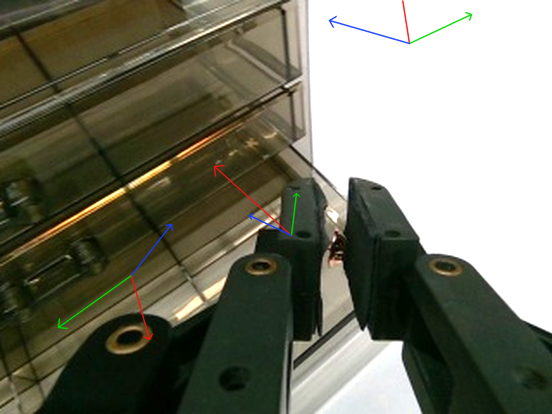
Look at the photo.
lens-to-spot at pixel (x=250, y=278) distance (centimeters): 7.2
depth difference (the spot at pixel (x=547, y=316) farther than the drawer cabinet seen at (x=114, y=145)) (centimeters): 3.3
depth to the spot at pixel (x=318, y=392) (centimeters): 15.0
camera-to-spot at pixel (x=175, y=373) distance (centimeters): 6.4
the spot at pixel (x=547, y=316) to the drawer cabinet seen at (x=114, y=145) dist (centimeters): 18.5
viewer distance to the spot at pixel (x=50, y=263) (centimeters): 13.3
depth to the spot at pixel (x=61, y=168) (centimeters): 11.4
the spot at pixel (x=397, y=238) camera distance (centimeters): 7.7
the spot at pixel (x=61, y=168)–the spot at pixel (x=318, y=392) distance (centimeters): 12.3
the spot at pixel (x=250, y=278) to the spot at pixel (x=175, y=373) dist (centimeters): 2.0
